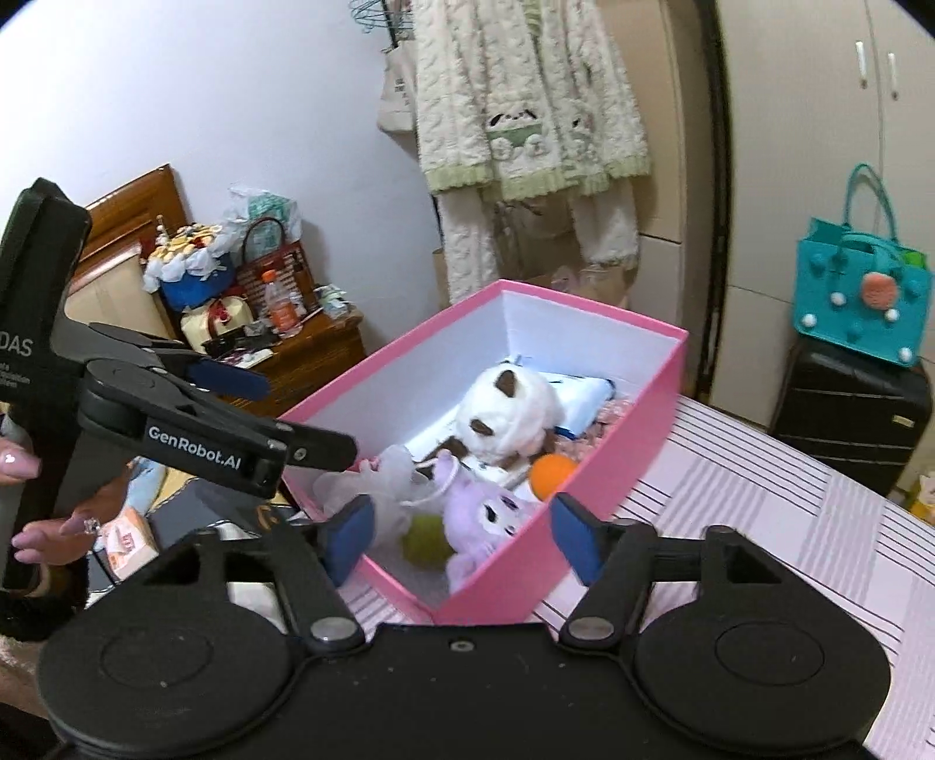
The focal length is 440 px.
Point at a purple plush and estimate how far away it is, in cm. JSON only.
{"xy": [485, 515], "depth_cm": 27.2}
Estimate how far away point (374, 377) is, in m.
0.353
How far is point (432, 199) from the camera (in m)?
1.417
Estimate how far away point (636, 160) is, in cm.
84.4
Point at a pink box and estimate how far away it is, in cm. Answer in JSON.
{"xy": [397, 391], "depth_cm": 37.8}
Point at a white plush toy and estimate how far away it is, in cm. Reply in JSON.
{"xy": [508, 413], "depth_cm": 31.7}
